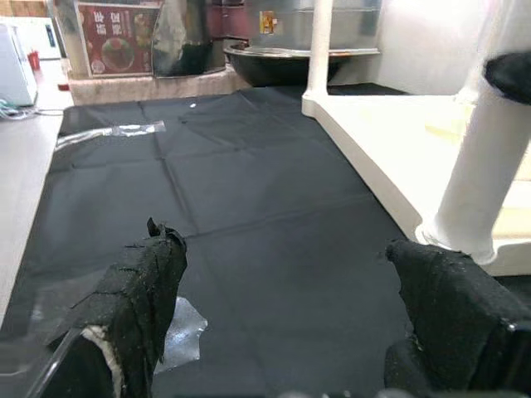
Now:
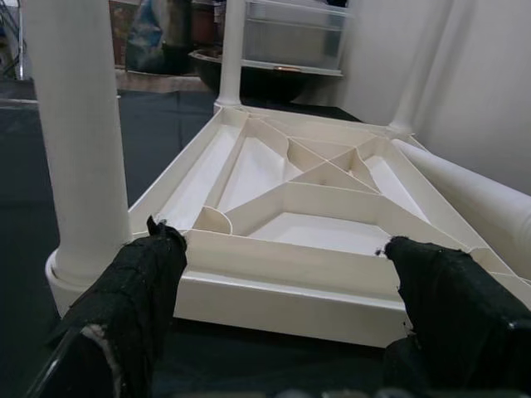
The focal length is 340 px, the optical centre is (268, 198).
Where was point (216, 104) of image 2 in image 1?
[307, 97]
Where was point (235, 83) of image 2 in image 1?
[322, 76]
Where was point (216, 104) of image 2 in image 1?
[306, 97]
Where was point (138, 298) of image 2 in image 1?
on the gripper
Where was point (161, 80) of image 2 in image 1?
[188, 82]
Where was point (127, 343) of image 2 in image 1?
on the gripper
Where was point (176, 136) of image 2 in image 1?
[298, 135]
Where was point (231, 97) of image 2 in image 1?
[321, 89]
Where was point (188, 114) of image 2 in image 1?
[275, 112]
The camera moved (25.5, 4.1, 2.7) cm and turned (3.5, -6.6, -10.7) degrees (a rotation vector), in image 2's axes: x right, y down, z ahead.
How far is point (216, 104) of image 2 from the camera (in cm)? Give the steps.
Match in image 1: (307, 97)
Lens distortion: small
With the camera's turn undone = (307, 97) rotated by (-3.5, 6.6, 10.7) degrees = (363, 130)
Disparity in x = 363 - 216 = 147 px
Pixels from centre = 363 - 268 = 95 px
Depth = (focal length * move right - pixels from centre * move ahead) / disparity = (340 * 25.5 - 95 * 2.7) / 147 = (8670 - 256.5) / 147 = 8413.5 / 147 = 57.2 cm
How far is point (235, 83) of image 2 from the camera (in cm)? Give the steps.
Match in image 1: (322, 76)
Lens distortion: small
With the camera's turn undone = (322, 76) rotated by (-3.5, 6.6, 10.7) degrees = (382, 112)
Disparity in x = 382 - 235 = 147 px
Pixels from centre = 382 - 268 = 114 px
Depth = (focal length * move right - pixels from centre * move ahead) / disparity = (340 * 25.5 - 114 * 2.7) / 147 = (8670 - 307.8) / 147 = 8362.2 / 147 = 56.9 cm
